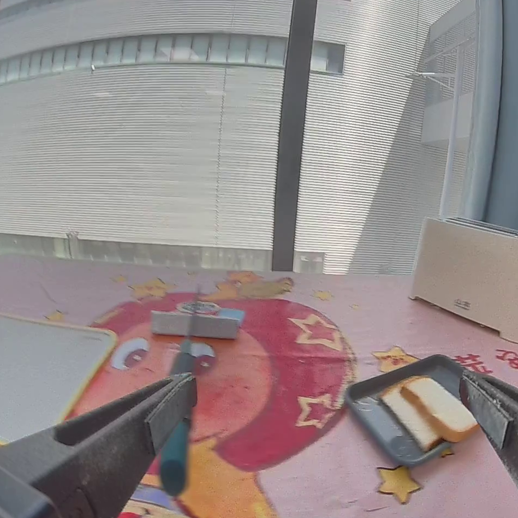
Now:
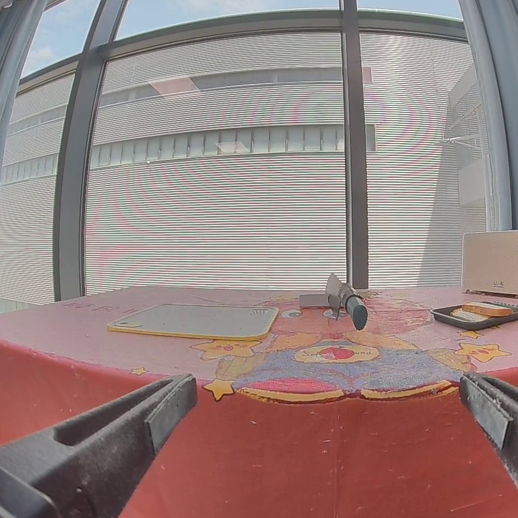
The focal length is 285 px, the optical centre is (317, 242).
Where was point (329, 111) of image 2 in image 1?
[273, 14]
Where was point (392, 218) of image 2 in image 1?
[336, 165]
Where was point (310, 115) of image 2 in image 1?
[246, 17]
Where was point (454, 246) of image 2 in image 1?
[409, 210]
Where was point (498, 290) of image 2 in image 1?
[459, 312]
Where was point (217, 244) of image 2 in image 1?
[115, 182]
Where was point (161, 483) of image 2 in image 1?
out of view
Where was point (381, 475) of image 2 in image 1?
out of view
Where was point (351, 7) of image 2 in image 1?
out of view
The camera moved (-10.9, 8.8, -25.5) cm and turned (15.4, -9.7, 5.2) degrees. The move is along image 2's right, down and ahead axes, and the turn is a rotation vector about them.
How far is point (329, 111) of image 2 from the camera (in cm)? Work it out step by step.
Match in image 1: (273, 14)
Lens distortion: too large to triangulate
Depth by eye ≈ 121.0 cm
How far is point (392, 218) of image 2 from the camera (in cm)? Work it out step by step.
Match in image 1: (336, 165)
Lens distortion: small
Without the rotation = (336, 165) rotated by (-15.4, 9.7, -5.2) degrees = (381, 239)
Disparity in y = 239 - 218 = 21 px
Pixels from centre = 239 - 242 = -3 px
Depth = (focal length · move down - pixels from centre · move ahead) / disparity = (285 · 8.8 - (-3) · (-25.5)) / 21 = (2508 - 76.5) / 21 = 2431.5 / 21 = 115.8 cm
